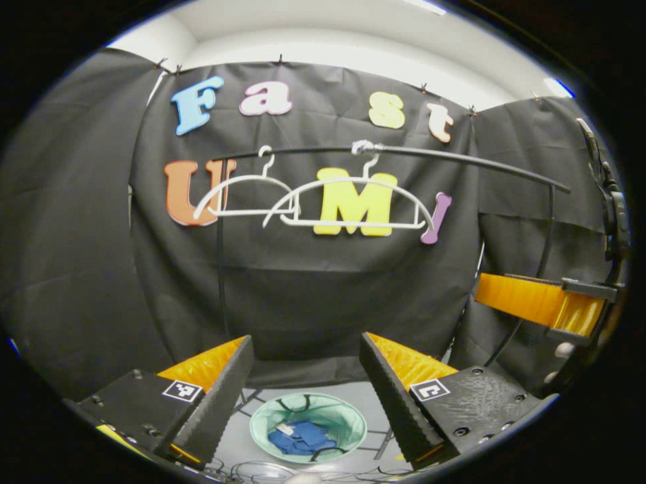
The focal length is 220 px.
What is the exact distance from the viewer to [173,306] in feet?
2.372

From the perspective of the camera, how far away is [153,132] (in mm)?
570

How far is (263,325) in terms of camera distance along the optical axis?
0.818 metres

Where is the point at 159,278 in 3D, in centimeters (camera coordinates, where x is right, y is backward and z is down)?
(-68.6, -70.2, 17.4)

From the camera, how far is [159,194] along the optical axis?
0.644m

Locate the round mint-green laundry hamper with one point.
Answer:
[344,415]

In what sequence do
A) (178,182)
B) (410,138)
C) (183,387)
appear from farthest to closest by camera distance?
(410,138)
(178,182)
(183,387)

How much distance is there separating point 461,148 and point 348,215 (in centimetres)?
70.6

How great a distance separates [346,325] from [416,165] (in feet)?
2.717

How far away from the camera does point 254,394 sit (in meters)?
0.836

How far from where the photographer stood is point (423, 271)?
0.864 metres

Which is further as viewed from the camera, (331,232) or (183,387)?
(331,232)

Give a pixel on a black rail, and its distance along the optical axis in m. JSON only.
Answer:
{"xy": [459, 158], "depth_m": 0.296}

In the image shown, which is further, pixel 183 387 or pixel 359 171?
pixel 359 171

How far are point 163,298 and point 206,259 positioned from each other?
31.0 centimetres

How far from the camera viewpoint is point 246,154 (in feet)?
1.540

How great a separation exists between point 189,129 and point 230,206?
0.427m

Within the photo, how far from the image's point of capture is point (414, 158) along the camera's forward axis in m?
0.785

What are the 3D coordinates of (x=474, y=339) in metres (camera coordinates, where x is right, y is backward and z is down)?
(0.813, -0.811, 0.569)
